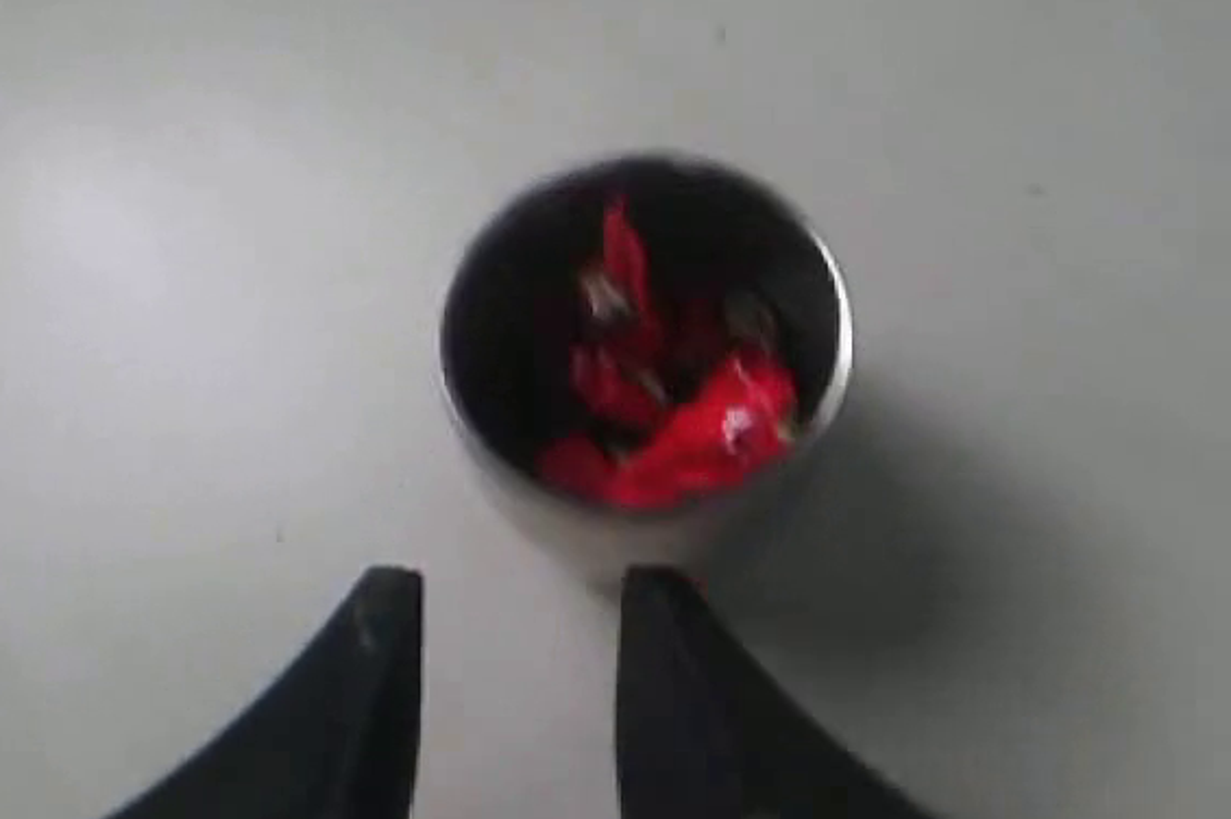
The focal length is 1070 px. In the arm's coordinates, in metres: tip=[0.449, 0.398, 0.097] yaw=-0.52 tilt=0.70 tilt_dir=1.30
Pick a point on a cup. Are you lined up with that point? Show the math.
Cup: at (643, 338)
Spot straight below the gripper: (622, 676)
Offset right in the picture ≈ 0.010 m
Offset up in the picture ≈ 0.055 m
Picture right, in the arm's axes = (cos(yaw), sin(yaw)) = (cos(-0.52), sin(-0.52)) = (0.868, -0.497)
Picture up, in the arm's axes = (-sin(yaw), cos(yaw)) = (0.497, 0.868)
Move = offset right × picture right + offset up × picture up = 0.010 × (0.868, -0.497) + 0.055 × (0.497, 0.868) = (0.036, 0.043) m
Target = tip + move = (0.449, 0.398) + (0.036, 0.043) = (0.485, 0.441) m
Distance to move = √(0.036² + 0.043²) = 0.056 m
Lined up (within 0.02 m)? 0.056 ≥ 0.02, so no
